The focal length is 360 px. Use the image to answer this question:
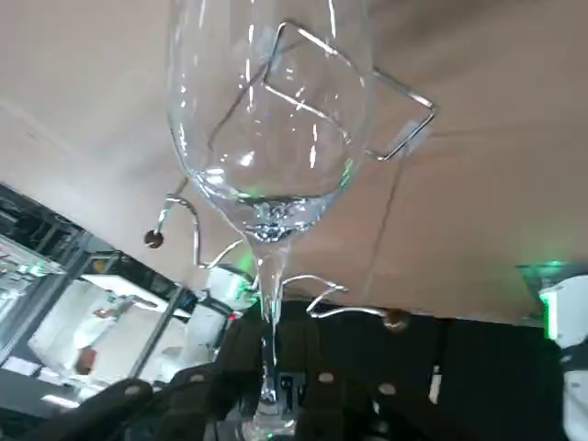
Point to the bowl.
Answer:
[267,138]

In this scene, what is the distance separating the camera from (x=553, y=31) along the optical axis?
0.30 metres

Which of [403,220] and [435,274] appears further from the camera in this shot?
[435,274]

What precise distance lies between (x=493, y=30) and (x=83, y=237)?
5029 mm

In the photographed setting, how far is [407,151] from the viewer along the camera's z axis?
1.551 ft

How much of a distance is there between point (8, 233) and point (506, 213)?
530.5 cm

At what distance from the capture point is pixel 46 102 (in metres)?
0.72

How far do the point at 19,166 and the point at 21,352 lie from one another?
15.227ft

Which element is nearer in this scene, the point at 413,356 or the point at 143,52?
the point at 143,52

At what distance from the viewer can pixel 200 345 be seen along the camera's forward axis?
43.29 inches

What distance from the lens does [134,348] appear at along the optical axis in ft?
10.91

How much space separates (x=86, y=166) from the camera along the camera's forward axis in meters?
0.93

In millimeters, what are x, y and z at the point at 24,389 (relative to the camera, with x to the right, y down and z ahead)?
(-3575, 2164, 4629)

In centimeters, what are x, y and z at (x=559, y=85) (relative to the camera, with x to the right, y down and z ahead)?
(24.8, -13.1, 33.4)

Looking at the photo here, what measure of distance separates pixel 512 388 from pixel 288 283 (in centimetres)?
80.7

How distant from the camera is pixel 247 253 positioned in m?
1.04

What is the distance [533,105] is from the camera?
358mm

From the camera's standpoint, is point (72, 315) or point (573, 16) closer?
point (573, 16)
